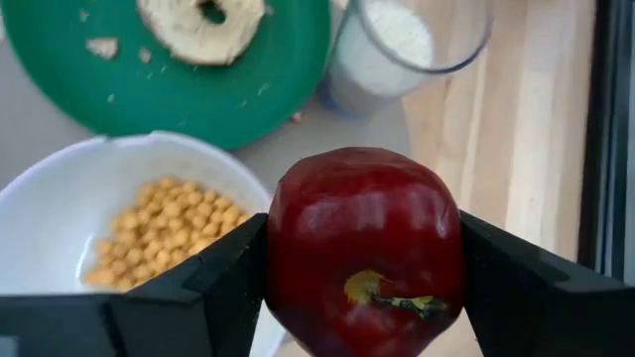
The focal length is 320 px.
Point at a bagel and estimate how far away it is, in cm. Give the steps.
Pixel: (203, 43)
Endpoints: (152, 32), (255, 32)
Size in pixels = 255 - 152 = 103 px
Actual size: about 8.6 cm
Distance = focal length * actual size / size in pixels = 320 * 8.6 / 103 = 26.7 cm
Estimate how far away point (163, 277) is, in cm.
6.4
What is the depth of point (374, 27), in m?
0.225
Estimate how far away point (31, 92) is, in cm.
26.8
